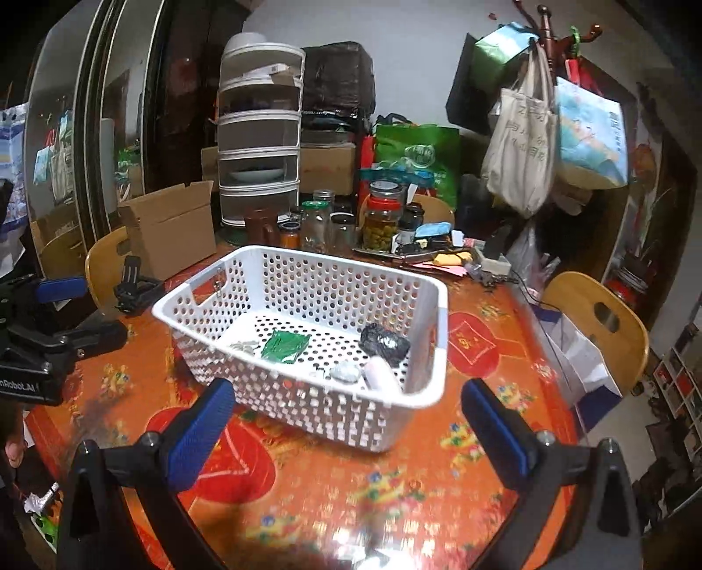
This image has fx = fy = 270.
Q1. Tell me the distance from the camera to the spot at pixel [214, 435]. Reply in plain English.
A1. Depth: 0.086 m.

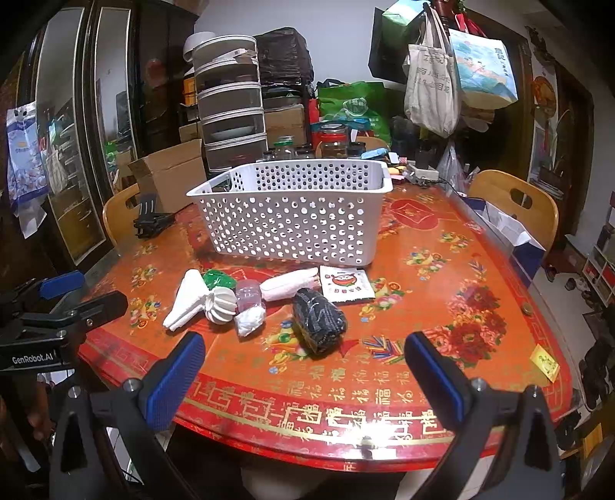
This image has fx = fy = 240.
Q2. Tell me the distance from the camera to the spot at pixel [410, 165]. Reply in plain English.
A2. Depth: 0.766 m.

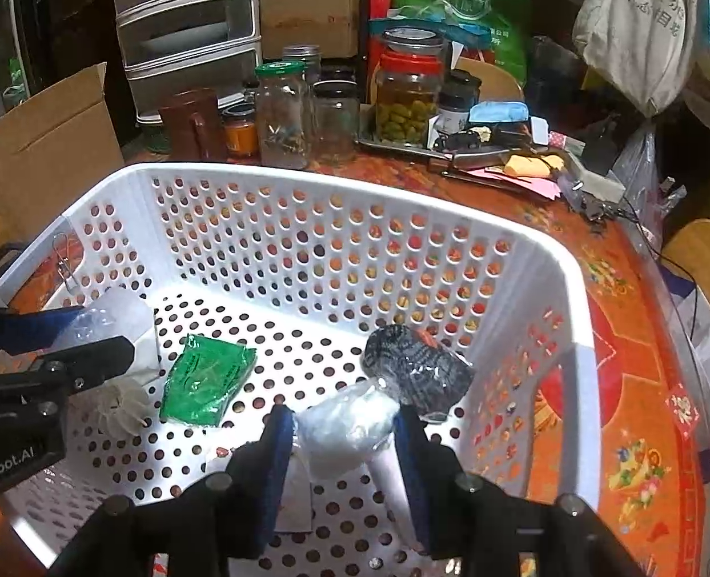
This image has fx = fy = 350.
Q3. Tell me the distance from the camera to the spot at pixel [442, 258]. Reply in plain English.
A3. Depth: 0.192 m.

